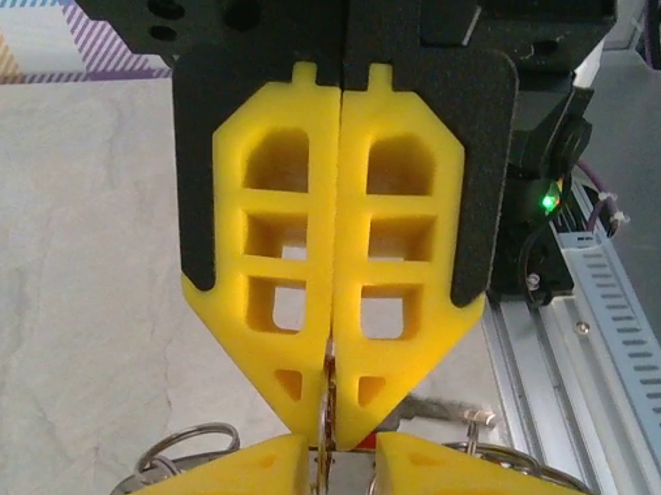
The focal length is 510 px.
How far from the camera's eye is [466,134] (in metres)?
0.08

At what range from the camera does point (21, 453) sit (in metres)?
0.34

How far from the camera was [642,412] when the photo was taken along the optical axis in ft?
1.13

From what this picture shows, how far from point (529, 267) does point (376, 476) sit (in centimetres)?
36.5

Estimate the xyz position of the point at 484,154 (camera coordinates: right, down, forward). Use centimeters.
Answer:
(2.4, -1.4, 7.8)

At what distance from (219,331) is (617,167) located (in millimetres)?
533

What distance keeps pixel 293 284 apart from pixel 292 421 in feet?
0.08

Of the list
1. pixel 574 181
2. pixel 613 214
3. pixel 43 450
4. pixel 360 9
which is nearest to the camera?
pixel 360 9

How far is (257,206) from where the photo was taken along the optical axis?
8.2 cm

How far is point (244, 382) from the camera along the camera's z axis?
0.37 m

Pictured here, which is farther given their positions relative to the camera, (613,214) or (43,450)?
(613,214)

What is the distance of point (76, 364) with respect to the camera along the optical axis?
0.39 m

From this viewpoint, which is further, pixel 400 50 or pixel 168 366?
pixel 168 366

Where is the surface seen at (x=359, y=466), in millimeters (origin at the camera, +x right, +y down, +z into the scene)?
(5, 41, 95)

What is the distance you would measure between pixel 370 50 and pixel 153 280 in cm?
39.8

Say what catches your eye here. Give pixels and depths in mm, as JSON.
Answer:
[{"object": "slotted aluminium rail", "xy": [579, 344], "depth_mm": 382}, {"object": "keys", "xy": [347, 477], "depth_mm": 96}]

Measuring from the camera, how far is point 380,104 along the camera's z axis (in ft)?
0.26

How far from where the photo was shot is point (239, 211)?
0.272 feet
